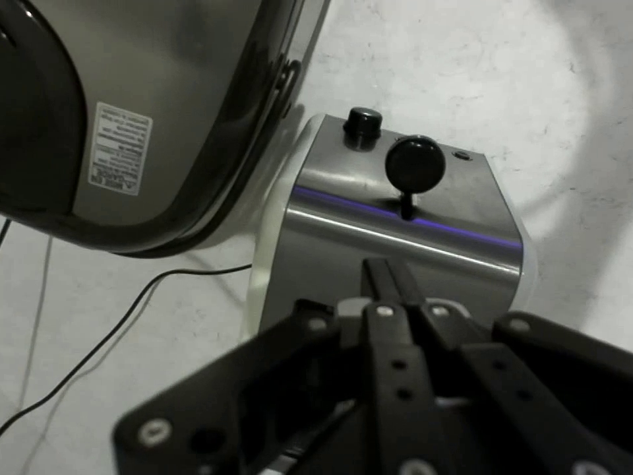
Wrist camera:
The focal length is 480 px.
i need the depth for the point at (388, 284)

approximately 14.8cm

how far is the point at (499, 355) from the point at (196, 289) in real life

approximately 45.2cm

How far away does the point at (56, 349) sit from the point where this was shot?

approximately 60.3cm

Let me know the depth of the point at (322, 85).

approximately 40.3cm

